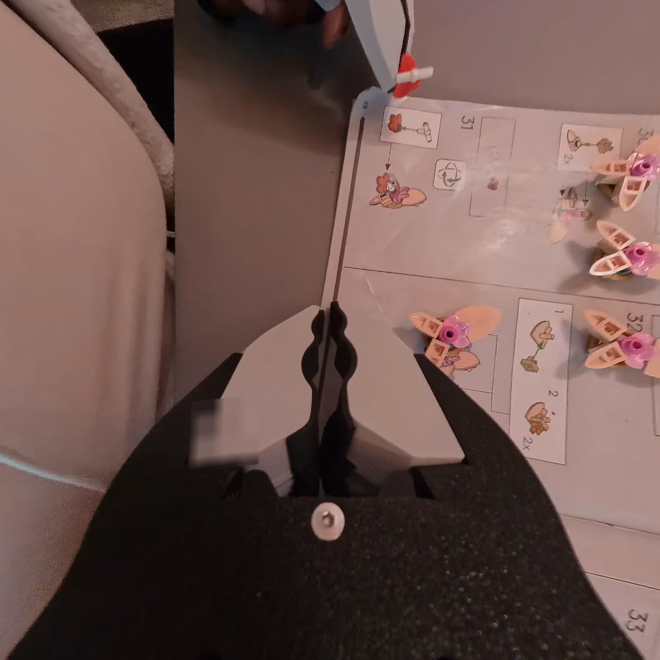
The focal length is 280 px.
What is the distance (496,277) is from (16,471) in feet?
0.662

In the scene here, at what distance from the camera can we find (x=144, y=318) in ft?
0.457

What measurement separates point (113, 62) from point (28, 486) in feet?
0.627

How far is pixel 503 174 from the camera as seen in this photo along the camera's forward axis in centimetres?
14.6

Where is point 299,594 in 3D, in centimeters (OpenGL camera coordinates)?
(-0.4, -3.9, -4.1)

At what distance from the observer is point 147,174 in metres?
0.152

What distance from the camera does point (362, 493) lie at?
13.4 cm

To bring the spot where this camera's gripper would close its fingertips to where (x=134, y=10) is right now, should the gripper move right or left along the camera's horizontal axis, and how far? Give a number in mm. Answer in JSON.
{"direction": "left", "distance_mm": 143}

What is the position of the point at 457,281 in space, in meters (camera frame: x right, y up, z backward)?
(0.065, 0.025, -0.142)

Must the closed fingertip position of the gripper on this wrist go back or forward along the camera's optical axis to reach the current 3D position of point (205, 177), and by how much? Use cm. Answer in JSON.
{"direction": "forward", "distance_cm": 2.2}

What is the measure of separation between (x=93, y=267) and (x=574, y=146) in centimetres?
23.9

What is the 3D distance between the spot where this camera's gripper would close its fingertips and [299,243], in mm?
42

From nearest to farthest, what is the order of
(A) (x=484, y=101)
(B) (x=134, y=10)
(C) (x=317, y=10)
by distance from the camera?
(C) (x=317, y=10) → (A) (x=484, y=101) → (B) (x=134, y=10)

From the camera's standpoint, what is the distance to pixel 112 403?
0.119 m

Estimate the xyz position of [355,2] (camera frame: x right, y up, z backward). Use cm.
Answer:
(1.0, 13.2, -11.2)

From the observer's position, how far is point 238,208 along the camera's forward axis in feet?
0.527

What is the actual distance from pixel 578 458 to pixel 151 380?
210 mm

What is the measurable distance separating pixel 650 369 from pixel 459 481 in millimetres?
128

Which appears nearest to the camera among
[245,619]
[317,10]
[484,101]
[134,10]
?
[245,619]

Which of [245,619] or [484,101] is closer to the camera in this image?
[245,619]

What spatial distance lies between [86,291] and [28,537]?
89 millimetres

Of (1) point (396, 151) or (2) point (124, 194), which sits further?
(1) point (396, 151)

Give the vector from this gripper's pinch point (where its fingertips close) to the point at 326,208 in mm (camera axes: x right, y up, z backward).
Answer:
(-1, 57, -12)

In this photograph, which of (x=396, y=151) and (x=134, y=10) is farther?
(x=134, y=10)

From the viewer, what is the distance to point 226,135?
16.7 cm

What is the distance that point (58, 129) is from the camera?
0.113 metres

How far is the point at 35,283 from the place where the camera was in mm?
100
